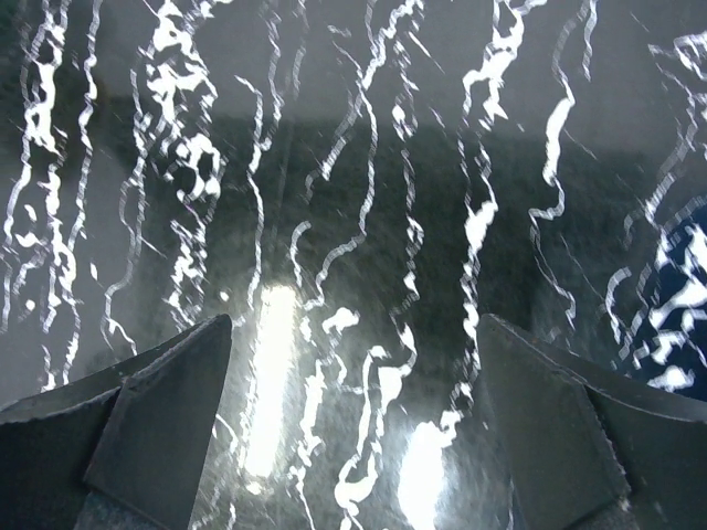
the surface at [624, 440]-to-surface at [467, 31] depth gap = 19.2 cm
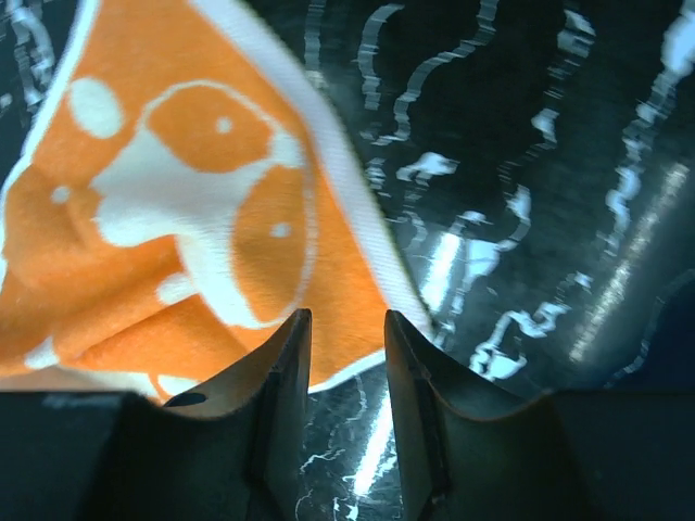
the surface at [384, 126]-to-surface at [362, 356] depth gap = 4.0 cm
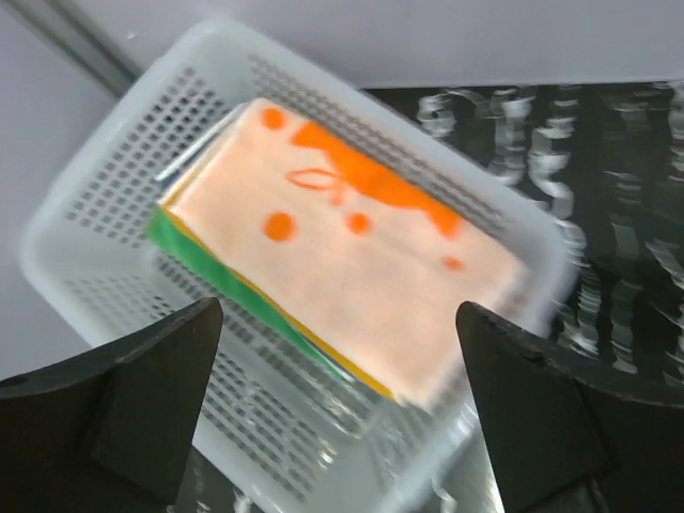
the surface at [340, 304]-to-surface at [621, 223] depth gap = 7.5 cm
